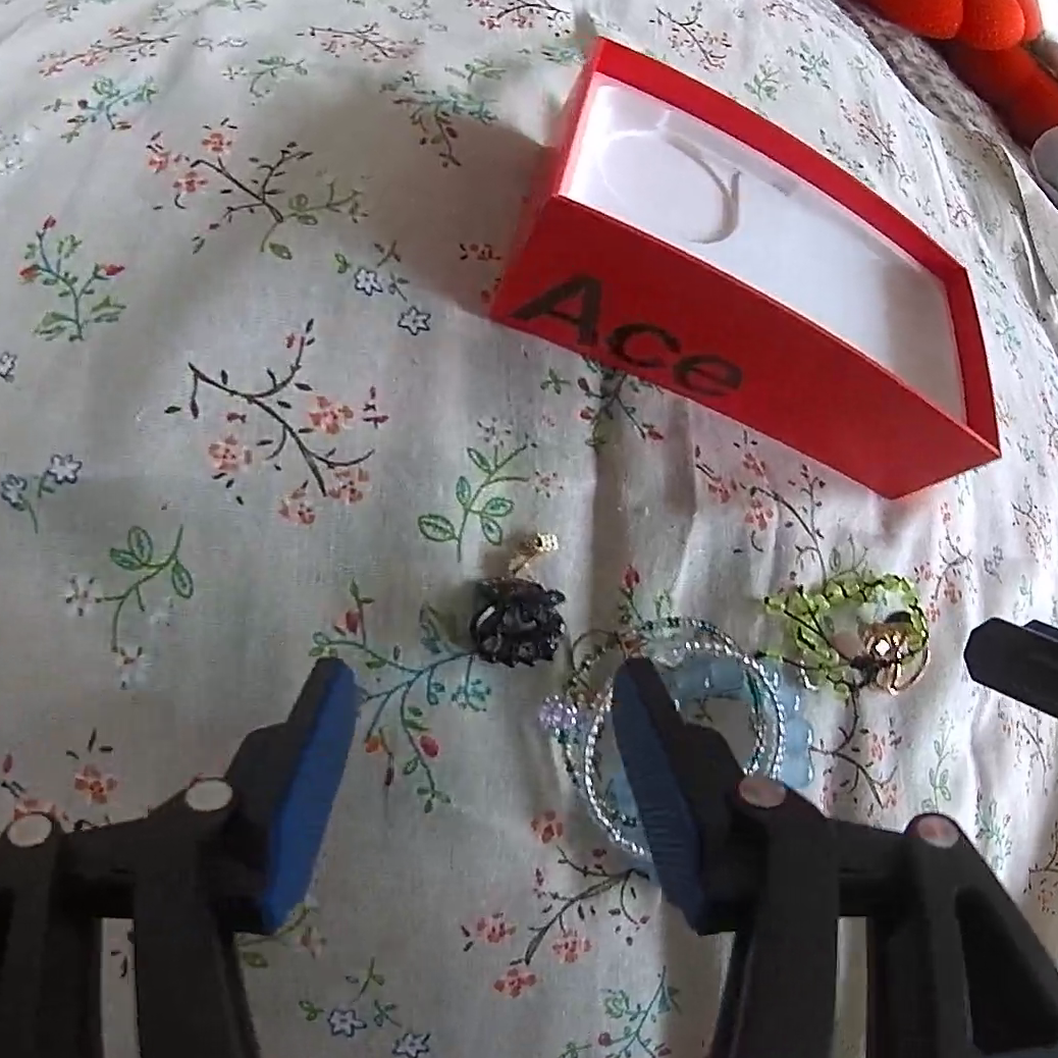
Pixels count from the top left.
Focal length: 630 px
Give your best guess for how wide the small black charm is. [centimetres]
2 cm

The floral bedspread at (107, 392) is how far from the camera in centimetres?
14 cm

Compute the depth of the red box in camera coordinates. [centimetres]
16 cm

